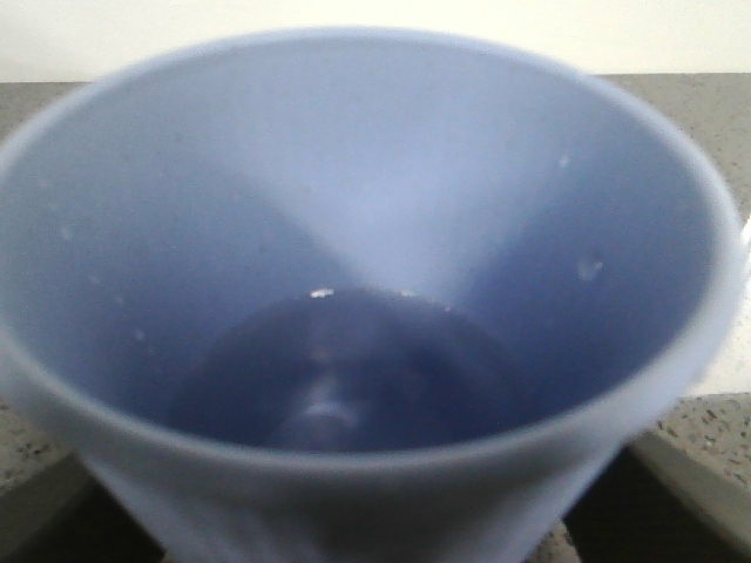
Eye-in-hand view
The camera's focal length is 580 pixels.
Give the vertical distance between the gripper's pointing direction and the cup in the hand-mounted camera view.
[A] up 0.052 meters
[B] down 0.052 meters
[A] up 0.052 meters
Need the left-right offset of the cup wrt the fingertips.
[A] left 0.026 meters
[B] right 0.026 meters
[A] left 0.026 meters
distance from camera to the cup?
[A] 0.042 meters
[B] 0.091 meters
[B] 0.091 meters
